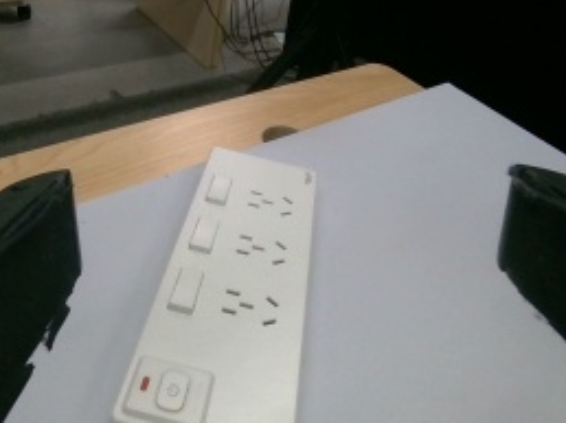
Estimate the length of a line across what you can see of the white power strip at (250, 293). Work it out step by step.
Real span ~ 8.6 cm
Edges: (160, 284), (306, 299)
Span in pixels = sqrt((306 - 160)**2 + (299 - 284)**2) = 147 px
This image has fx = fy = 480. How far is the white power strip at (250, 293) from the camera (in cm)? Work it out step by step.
Distance from the camera = focal length * real span / span in pixels = 480 * 8.6 / 147 = 28.1 cm
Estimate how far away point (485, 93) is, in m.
1.069
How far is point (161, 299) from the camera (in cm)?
26.4
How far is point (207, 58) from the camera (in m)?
1.770
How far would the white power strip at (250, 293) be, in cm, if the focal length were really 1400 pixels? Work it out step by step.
Distance from the camera = focal length * real span / span in pixels = 1400 * 8.6 / 147 = 81.9 cm
